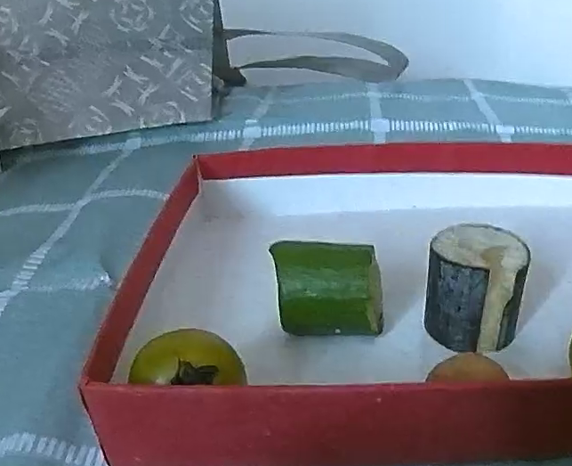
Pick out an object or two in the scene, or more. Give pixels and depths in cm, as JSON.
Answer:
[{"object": "grey patterned bag", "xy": [75, 53], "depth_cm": 49.0}, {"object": "red tray", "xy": [520, 424], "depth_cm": 16.9}, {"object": "green persimmon", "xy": [188, 360], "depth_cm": 18.0}, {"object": "green cucumber chunk", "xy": [328, 288], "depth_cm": 22.3}, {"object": "dark-skinned cylinder", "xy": [479, 288], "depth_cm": 21.2}]

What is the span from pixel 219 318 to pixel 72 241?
129 millimetres

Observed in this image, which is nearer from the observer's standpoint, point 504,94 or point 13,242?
point 13,242

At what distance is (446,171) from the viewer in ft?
1.108

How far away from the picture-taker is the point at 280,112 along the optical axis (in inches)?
21.09

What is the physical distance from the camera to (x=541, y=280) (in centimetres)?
26.9

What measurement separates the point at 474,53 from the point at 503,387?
0.686 m

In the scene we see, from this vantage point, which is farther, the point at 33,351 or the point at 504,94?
the point at 504,94

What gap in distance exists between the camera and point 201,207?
336mm

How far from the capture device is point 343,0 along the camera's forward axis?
0.759m

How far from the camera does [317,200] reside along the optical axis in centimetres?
34.2

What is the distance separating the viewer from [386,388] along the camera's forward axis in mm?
165

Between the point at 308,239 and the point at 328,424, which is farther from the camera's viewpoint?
the point at 308,239

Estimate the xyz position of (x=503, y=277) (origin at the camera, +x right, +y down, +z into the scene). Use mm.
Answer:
(72, 14, 212)

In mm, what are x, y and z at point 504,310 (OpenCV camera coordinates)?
(74, 26, 218)

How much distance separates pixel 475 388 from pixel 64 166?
0.378 meters

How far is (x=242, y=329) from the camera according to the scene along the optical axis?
0.823 ft

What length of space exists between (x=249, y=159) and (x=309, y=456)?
19.4cm
